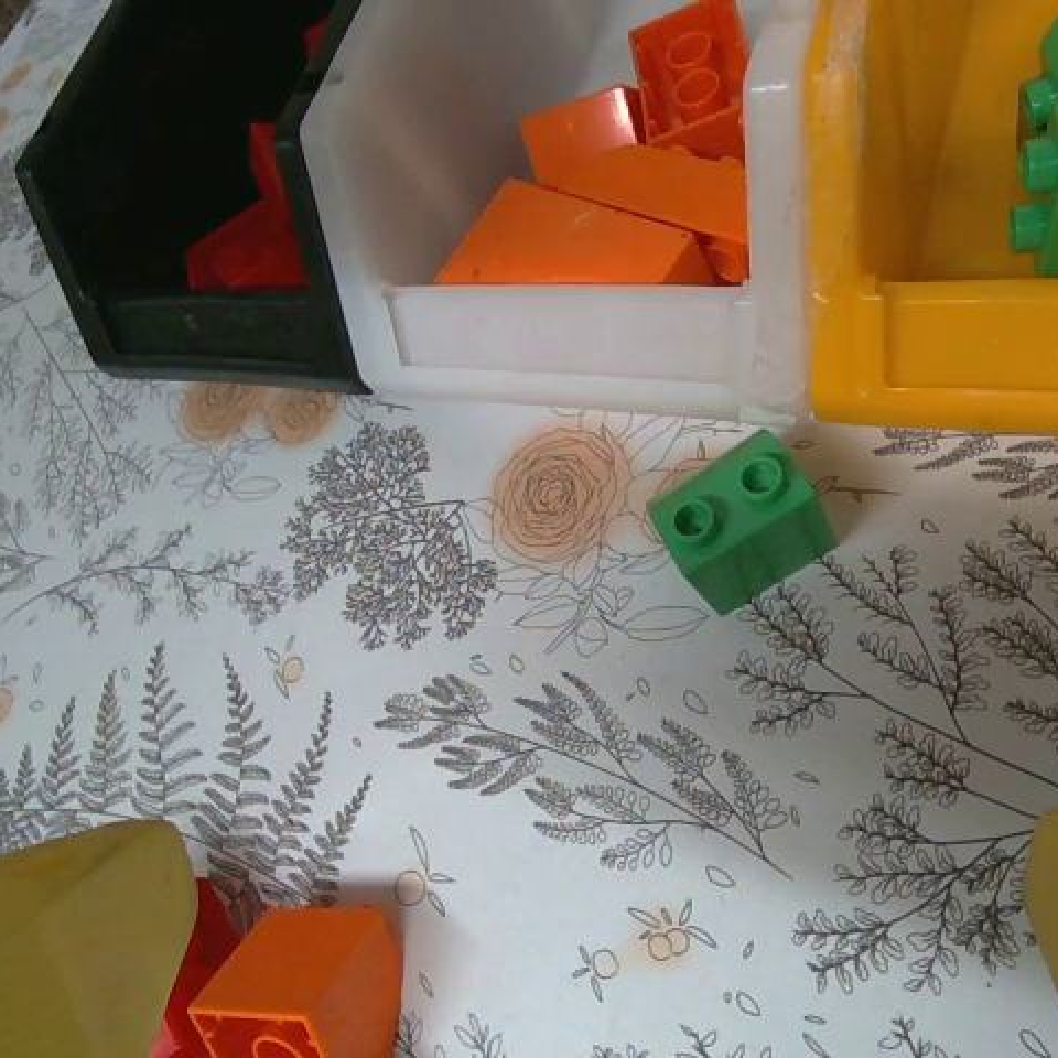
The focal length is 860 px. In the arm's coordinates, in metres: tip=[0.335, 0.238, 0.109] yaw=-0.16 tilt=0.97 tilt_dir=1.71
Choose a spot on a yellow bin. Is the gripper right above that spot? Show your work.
Yellow bin: at (937, 329)
Spot straight below the gripper: (795, 902)
Error right in the image ≈ 0.048 m
Error up in the image ≈ 0.094 m
Image right, in the arm's axes = (cos(yaw), sin(yaw)) = (cos(-0.16), sin(-0.16)) = (0.987, -0.159)
Image up, in the arm's axes = (-sin(yaw), cos(yaw)) = (0.159, 0.987)
Move = error right × image right + error up × image up = 0.048 × (0.987, -0.159) + 0.094 × (0.159, 0.987) = (0.062, 0.085) m
Goal = tip + move = (0.335, 0.238) + (0.062, 0.085) = (0.397, 0.323) m
Distance to move = √(0.062² + 0.085²) = 0.105 m
Lined up (within 0.02 m)? 0.105 ≥ 0.02, so no
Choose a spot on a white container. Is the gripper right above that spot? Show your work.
White container: at (424, 100)
Spot straight below the gripper: (795, 902)
Error right in the image ≈ -0.060 m
Error up in the image ≈ 0.191 m
Image right, in the arm's axes = (cos(yaw), sin(yaw)) = (cos(-0.16), sin(-0.16)) = (0.987, -0.159)
Image up, in the arm's axes = (-sin(yaw), cos(yaw)) = (0.159, 0.987)
Move = error right × image right + error up × image up = -0.060 × (0.987, -0.159) + 0.191 × (0.159, 0.987) = (-0.029, 0.198) m
Goal = tip + move = (0.335, 0.238) + (-0.029, 0.198) = (0.306, 0.436) m
Distance to move = √((-0.029)² + 0.198²) = 0.200 m
Lined up (within 0.02 m)? 0.200 ≥ 0.02, so no
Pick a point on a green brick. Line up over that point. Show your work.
Green brick: at (741, 527)
Spot straight below the gripper: (795, 902)
Error right in the image ≈ 0.003 m
Error up in the image ≈ 0.068 m
Image right, in the arm's axes = (cos(yaw), sin(yaw)) = (cos(-0.16), sin(-0.16)) = (0.987, -0.159)
Image up, in the arm's axes = (-sin(yaw), cos(yaw)) = (0.159, 0.987)
Move = error right × image right + error up × image up = 0.003 × (0.987, -0.159) + 0.068 × (0.159, 0.987) = (0.014, 0.067) m
Goal = tip + move = (0.335, 0.238) + (0.014, 0.067) = (0.349, 0.305) m
Distance to move = √(0.014² + 0.067²) = 0.068 m
Lined up to begin with (within 0.02 m)? 0.068 ≥ 0.02, so no
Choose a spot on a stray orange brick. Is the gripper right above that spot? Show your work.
Stray orange brick: at (536, 236)
Spot straight below the gripper: (795, 902)
Error right in the image ≈ -0.039 m
Error up in the image ≈ 0.157 m
Image right, in the arm's axes = (cos(yaw), sin(yaw)) = (cos(-0.16), sin(-0.16)) = (0.987, -0.159)
Image up, in the arm's axes = (-sin(yaw), cos(yaw)) = (0.159, 0.987)
Move = error right × image right + error up × image up = -0.039 × (0.987, -0.159) + 0.157 × (0.159, 0.987) = (-0.014, 0.161) m
Goal = tip + move = (0.335, 0.238) + (-0.014, 0.161) = (0.321, 0.399) m
Distance to move = √((-0.014)² + 0.161²) = 0.162 m
Lined up (within 0.02 m)? 0.162 ≥ 0.02, so no
